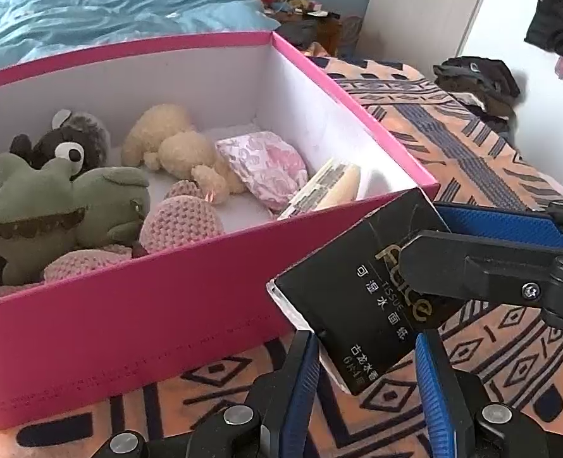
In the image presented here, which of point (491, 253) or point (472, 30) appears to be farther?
point (472, 30)

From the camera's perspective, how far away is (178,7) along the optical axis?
1306 millimetres

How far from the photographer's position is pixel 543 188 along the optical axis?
16.56 inches

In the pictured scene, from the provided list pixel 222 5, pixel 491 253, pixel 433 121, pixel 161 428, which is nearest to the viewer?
pixel 491 253

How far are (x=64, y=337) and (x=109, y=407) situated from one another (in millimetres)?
73

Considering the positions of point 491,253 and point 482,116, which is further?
point 482,116

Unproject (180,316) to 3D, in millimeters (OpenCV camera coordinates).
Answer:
(-48, 39, 174)

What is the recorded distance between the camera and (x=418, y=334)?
120 mm

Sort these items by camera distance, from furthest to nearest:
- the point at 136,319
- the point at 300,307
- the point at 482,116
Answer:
1. the point at 482,116
2. the point at 136,319
3. the point at 300,307

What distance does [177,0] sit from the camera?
51.94 inches

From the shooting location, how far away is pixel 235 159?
0.30m

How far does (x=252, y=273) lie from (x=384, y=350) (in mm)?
77

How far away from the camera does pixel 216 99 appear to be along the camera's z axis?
14.39 inches

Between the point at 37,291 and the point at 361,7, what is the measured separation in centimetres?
259.0

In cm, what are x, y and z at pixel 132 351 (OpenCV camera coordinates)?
(-7.6, 5.8, 17.6)

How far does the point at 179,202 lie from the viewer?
0.718 feet

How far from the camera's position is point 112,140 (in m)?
0.34

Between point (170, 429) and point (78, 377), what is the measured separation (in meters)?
0.06

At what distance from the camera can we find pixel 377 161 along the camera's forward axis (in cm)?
24.5

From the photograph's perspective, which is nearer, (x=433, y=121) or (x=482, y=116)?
(x=433, y=121)

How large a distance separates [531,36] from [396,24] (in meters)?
0.94

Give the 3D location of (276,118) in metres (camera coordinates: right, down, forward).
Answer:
(-0.007, -0.105, 0.363)

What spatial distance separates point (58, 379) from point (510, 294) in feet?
0.65
